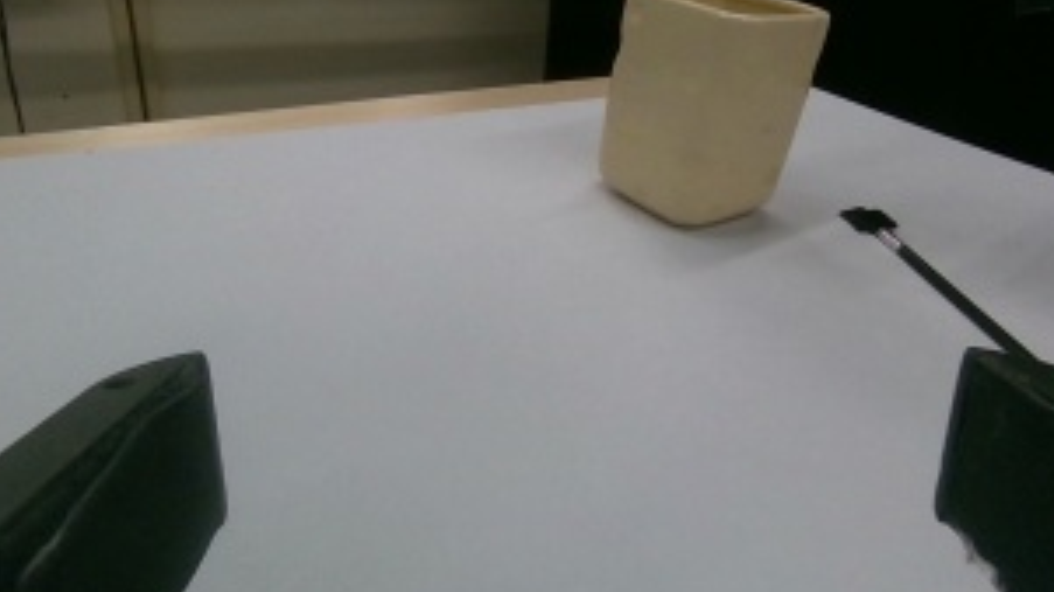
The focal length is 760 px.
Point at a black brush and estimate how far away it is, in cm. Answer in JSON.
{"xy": [947, 285], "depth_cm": 38.4}
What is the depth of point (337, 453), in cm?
23.8
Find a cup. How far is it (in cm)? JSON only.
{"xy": [709, 103], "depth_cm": 36.5}
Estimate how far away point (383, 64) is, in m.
1.69
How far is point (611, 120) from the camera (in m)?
0.41
